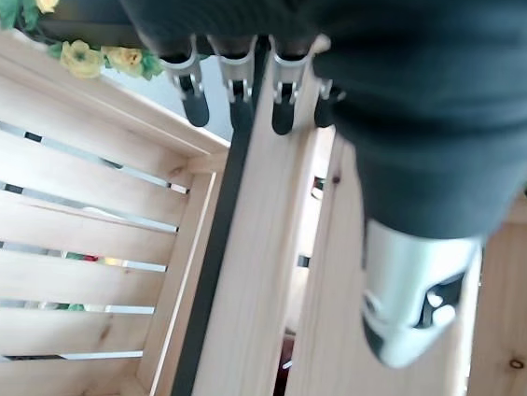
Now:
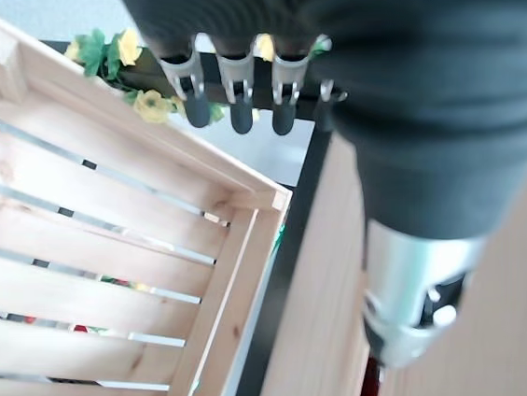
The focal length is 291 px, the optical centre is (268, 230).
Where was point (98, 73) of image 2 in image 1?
[15, 25]
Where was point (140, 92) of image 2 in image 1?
[65, 44]
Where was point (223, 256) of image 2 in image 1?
[185, 223]
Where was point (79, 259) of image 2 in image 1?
[28, 234]
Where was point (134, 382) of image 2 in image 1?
[105, 351]
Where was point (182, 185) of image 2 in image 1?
[133, 151]
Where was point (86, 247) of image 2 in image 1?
[34, 222]
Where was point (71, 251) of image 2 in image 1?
[18, 227]
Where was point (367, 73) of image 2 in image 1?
on the gripper
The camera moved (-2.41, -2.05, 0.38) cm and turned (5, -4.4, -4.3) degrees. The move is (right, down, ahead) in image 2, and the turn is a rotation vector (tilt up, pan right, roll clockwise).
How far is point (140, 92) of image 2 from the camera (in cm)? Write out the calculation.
In image 1: (65, 44)
Lens distortion: small
Without the rotation = (65, 44) rotated by (-5, 4.4, 4.3) degrees = (117, 73)
Disparity in x = 117 − 140 = -23 px
Pixels from centre = 117 − 268 = -151 px
Depth = (focal length × move right − pixels from centre × move ahead) ÷ disparity = (291 × (-2.41) − (-151) × 0.38) ÷ (-23) = (-701.31 − (-57.38)) ÷ (-23) = -643.93 ÷ (-23) = 28.0 cm
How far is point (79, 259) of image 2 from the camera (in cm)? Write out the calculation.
In image 1: (28, 234)
Lens distortion: small
Without the rotation = (28, 234) rotated by (-5, 4.4, 4.3) degrees = (62, 242)
Disparity in x = 62 − 79 = -17 px
Pixels from centre = 62 − 268 = -206 px
Depth = (focal length × move right − pixels from centre × move ahead) ÷ disparity = (291 × (-2.41) − (-206) × 0.38) ÷ (-17) = (-701.31 − (-78.28)) ÷ (-17) = -623.03 ÷ (-17) = 36.6 cm
